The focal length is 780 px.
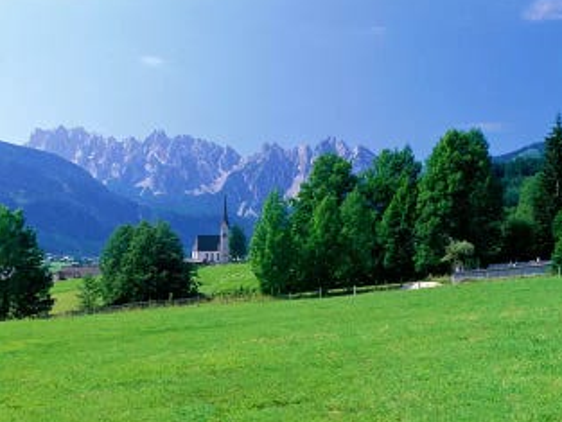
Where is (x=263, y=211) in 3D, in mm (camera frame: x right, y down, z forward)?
(-1708, 1, 72699)

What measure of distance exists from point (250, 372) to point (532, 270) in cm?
4095

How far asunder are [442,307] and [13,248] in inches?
2059

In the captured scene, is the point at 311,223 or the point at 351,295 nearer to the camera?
the point at 351,295

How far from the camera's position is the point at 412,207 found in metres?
78.1

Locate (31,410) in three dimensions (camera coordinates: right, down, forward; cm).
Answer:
(-690, 551, 2122)

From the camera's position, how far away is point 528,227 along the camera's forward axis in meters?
81.0

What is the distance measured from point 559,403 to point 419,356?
7.23 meters

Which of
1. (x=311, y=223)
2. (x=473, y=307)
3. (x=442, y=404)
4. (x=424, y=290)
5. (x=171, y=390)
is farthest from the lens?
(x=311, y=223)

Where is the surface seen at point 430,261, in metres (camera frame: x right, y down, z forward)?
(13.77, 4.67, 73.23)

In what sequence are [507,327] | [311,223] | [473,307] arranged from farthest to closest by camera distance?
[311,223], [473,307], [507,327]

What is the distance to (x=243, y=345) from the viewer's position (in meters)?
30.4

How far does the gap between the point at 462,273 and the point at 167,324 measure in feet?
93.6

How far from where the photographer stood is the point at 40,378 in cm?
2651

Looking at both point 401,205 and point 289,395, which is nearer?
point 289,395

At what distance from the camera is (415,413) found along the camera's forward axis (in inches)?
672

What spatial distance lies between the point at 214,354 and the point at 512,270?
125 feet

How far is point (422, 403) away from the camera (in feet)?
58.7

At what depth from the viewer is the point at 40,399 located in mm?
22614

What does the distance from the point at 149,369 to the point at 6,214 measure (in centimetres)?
5686

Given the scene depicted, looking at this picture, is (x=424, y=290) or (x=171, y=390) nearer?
(x=171, y=390)

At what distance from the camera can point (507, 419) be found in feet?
52.0

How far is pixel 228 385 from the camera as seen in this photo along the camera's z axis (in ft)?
73.6
